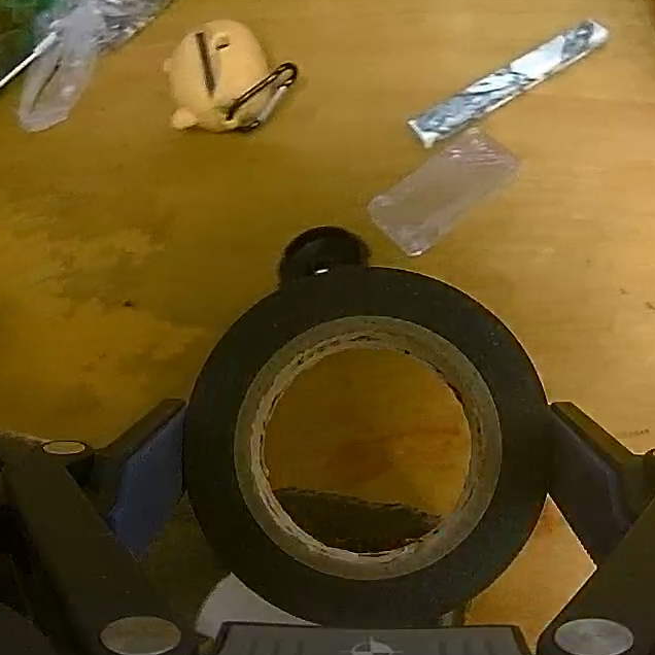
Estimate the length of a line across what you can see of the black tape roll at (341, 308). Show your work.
True size: about 6.2 cm
Edge pixels: (185, 445), (547, 445)
Apparent size = 547 - 185 = 362 px
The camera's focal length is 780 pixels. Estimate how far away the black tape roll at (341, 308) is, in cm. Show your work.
Depth = focal length * true size / apparent size = 780 * 6.2 / 362 = 13.4 cm
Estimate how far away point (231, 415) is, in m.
0.130
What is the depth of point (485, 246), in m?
0.334
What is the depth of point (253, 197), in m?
0.381
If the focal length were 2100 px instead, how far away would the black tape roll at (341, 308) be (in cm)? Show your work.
Depth = focal length * true size / apparent size = 2100 * 6.2 / 362 = 36.0 cm
